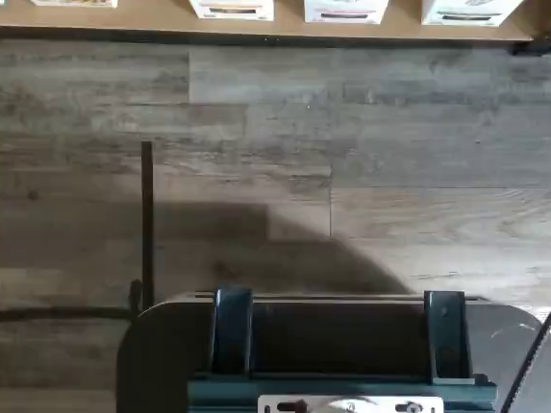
1. camera to pixel (283, 245) distance pls
[A] 362 millimetres [B] 997 millimetres [C] 600 millimetres [D] 1656 millimetres
[B] 997 millimetres
2. Would pixel (250, 379) be farther from the viewpoint than pixel (87, 346)?
[A] Yes [B] No
[B] No
3. How far is it from pixel (283, 245) over to the dark mount at (340, 360)?
[A] 175 millimetres [B] 373 millimetres
[B] 373 millimetres
4. the dark mount at (340, 360) further from lens than pixel (257, 202)
[A] Yes [B] No
[B] No
